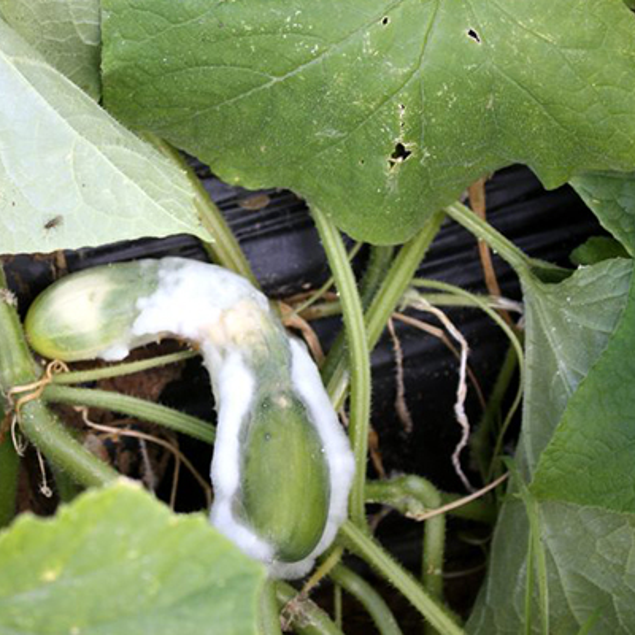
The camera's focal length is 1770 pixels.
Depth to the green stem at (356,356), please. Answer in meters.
I'd say 0.62 m.
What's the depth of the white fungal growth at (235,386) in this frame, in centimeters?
Around 60 cm.
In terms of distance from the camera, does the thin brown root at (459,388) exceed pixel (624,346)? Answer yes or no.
Yes.
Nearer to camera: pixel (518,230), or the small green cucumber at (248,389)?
The small green cucumber at (248,389) is closer.
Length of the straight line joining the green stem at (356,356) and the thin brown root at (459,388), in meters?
Best guess: 0.07 m.
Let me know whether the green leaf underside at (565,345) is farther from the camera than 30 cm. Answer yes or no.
Yes.
